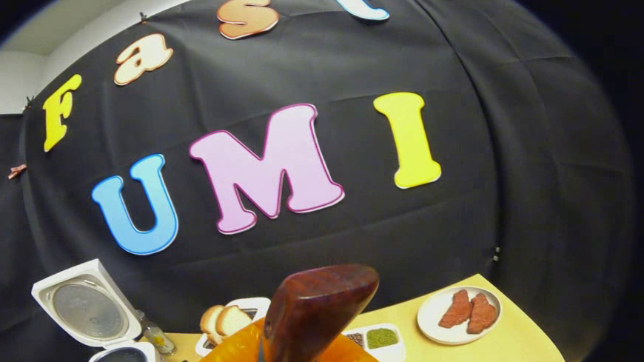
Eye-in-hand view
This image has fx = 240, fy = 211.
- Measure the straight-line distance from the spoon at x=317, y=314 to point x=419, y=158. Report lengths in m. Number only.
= 0.665
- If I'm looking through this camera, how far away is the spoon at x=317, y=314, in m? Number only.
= 0.057
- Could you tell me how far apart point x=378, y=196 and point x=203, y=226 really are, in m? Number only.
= 0.483
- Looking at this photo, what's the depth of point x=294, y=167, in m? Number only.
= 0.600
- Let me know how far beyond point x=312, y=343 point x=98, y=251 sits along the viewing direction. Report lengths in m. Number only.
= 0.443
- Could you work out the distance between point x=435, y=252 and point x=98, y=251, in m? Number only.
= 1.139
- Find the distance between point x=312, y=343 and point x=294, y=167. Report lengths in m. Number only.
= 0.552
